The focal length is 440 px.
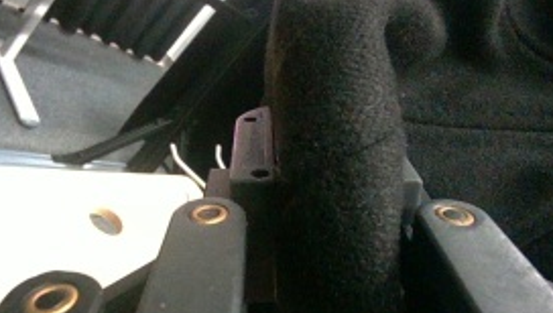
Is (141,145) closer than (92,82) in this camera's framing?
Yes

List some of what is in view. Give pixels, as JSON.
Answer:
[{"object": "black fleece cap", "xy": [484, 80]}]

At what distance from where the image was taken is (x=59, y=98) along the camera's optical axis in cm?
179.5

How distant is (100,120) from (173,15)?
984 mm

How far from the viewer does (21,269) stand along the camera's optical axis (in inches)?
16.83

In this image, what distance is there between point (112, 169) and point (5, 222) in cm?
127.3

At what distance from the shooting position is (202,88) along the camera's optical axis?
5.033ft

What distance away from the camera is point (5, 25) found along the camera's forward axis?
6.161 feet

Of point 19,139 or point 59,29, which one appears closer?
point 19,139

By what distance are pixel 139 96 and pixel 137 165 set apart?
2.293ft

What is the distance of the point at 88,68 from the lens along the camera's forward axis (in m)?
2.140

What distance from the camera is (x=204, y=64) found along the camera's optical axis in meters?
1.497

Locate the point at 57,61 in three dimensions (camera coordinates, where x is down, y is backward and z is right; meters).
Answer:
(-0.436, -1.980, -1.008)

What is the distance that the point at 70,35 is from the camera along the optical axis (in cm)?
225.7

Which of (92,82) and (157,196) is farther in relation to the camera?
(92,82)

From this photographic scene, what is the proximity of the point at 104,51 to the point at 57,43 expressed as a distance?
339 millimetres

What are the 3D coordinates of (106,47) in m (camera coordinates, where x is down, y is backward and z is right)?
(-0.624, -2.471, -0.974)

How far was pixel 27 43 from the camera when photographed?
1913 millimetres
